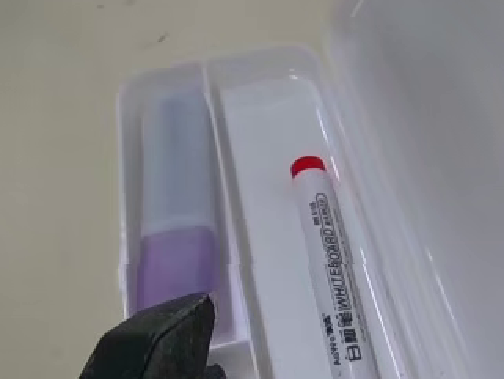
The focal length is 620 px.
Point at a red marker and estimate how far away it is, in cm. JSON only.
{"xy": [343, 326], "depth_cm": 20.2}
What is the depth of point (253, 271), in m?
0.221
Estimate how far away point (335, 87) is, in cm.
27.5
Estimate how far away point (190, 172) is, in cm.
23.5
